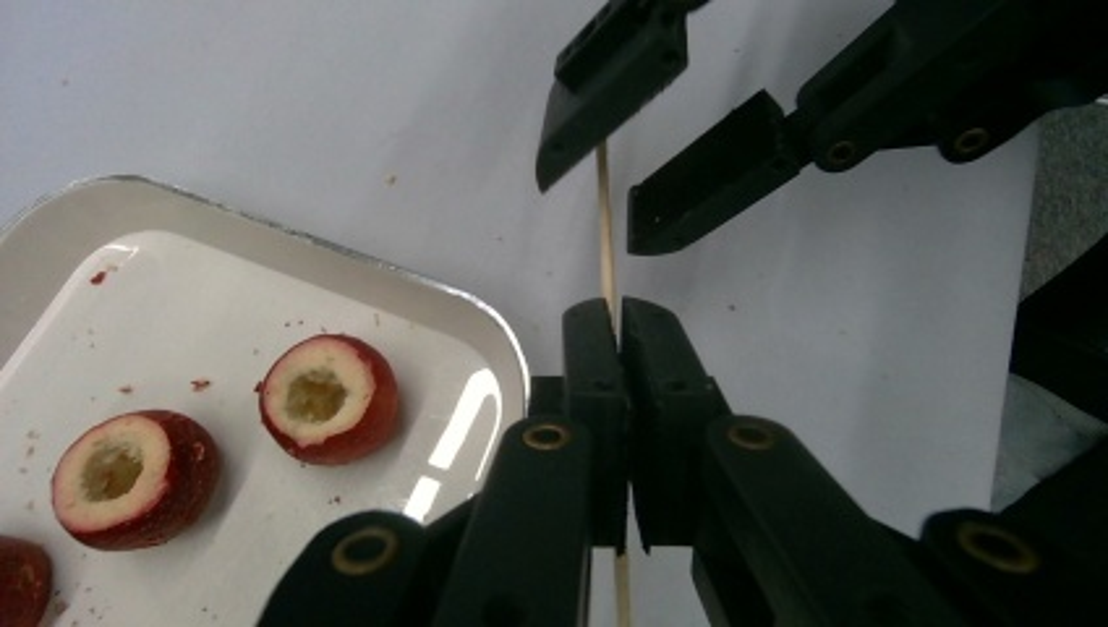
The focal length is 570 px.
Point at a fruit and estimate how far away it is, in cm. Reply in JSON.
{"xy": [137, 476], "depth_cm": 12.8}
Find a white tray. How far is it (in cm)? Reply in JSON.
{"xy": [220, 288], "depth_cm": 16.0}
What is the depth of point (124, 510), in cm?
12.0
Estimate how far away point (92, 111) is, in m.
0.186
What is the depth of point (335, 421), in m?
0.127
